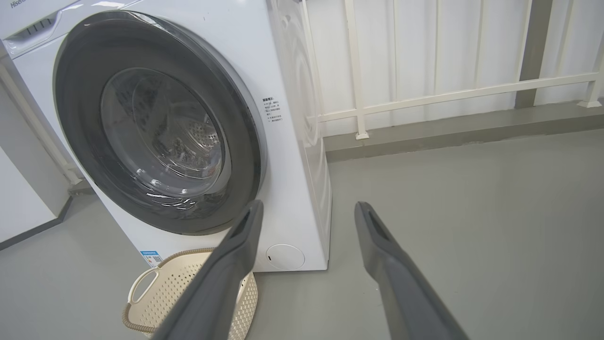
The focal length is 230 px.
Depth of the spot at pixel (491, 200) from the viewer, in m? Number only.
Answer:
0.747
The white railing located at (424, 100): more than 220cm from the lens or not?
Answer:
no
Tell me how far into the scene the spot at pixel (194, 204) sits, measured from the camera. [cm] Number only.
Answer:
54.3
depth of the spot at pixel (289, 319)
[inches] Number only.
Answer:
21.3
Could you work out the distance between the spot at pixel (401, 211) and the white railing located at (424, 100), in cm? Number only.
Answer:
65.6
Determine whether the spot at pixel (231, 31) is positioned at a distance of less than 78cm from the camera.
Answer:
yes
